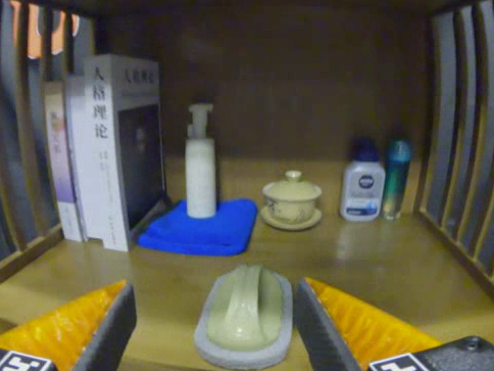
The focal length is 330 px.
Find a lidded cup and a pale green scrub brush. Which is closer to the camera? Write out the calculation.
Lidded cup: at (291, 199), depth: about 42.6 cm
Pale green scrub brush: at (243, 317), depth: about 21.0 cm
Comparison: 21.0 < 42.6
Closer to the camera: pale green scrub brush
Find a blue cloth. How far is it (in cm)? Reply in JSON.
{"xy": [199, 230], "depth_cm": 41.0}
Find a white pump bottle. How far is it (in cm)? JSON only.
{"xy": [200, 164], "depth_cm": 47.1}
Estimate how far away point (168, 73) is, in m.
0.494
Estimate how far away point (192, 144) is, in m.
0.472
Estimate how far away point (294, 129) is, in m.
0.487
